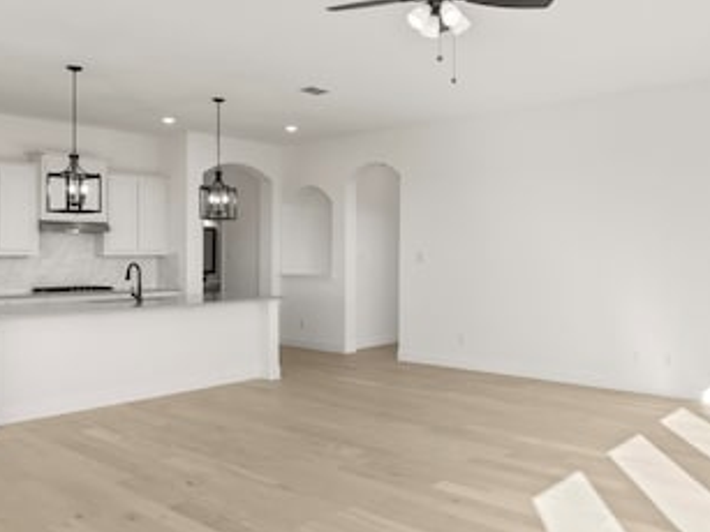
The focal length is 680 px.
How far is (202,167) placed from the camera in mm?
8748

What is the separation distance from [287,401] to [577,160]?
3.60 m

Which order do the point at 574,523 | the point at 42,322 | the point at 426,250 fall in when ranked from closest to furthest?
the point at 574,523 < the point at 42,322 < the point at 426,250

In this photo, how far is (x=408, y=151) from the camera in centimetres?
814

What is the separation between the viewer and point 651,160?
234 inches

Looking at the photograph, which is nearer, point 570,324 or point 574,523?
point 574,523

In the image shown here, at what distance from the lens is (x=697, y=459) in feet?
13.5

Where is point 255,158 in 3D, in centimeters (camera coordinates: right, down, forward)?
(-130, -146, 933)

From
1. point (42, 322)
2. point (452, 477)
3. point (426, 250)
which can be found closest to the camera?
point (452, 477)

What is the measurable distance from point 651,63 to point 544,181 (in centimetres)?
182

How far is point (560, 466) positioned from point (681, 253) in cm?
268

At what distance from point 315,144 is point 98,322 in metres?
4.14

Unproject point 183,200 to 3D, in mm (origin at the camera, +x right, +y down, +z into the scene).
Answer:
(-2053, -818, 8597)

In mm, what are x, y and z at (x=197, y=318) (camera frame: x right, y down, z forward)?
(-1477, 493, 6751)

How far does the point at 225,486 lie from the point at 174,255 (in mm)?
5219

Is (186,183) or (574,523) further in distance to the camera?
(186,183)

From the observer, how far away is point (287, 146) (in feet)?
31.6

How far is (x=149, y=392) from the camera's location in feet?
20.9

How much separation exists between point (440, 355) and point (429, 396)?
1686mm

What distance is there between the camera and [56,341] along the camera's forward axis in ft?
19.3

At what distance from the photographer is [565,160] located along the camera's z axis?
6620mm

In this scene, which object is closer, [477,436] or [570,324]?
[477,436]

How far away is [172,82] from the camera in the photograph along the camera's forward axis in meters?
6.19
